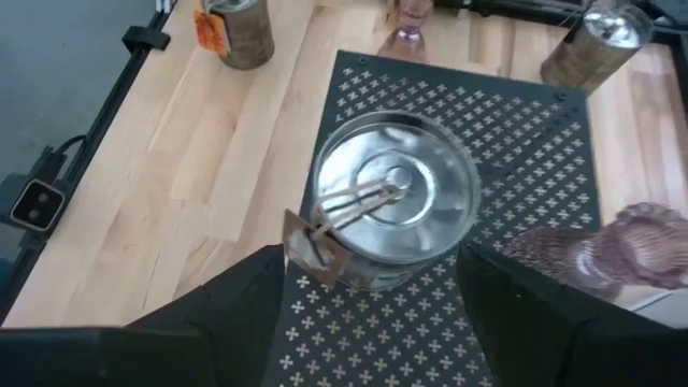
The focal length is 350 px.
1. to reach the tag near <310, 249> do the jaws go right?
No
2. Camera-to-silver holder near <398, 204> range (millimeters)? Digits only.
156
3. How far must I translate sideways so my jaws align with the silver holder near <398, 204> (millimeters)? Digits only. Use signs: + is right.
+15
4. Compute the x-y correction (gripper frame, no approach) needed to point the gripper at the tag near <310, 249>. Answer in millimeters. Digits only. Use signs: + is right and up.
[-25, -26]
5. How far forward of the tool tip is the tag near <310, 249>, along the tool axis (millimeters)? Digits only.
51
